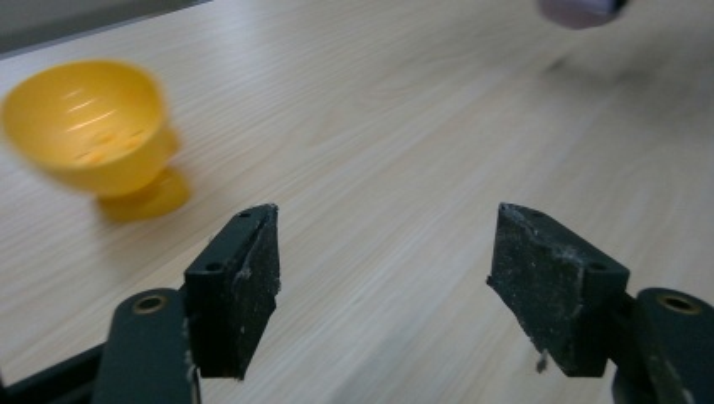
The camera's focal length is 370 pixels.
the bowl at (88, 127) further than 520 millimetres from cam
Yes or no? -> no
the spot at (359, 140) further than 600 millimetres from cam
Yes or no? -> no
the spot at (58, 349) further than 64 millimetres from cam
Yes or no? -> yes
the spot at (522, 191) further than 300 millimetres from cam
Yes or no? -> no
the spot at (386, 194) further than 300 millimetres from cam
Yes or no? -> no
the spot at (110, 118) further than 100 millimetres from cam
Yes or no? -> yes
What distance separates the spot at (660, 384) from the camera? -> I'd say 50 millimetres.
